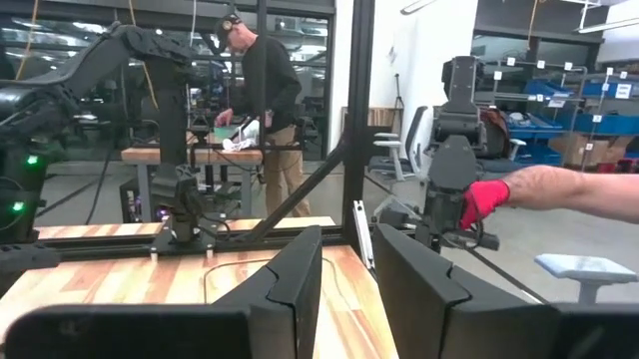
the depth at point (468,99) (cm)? 50.2 centimeters.
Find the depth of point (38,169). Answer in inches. 15.7 inches.
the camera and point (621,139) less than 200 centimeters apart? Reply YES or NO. NO.
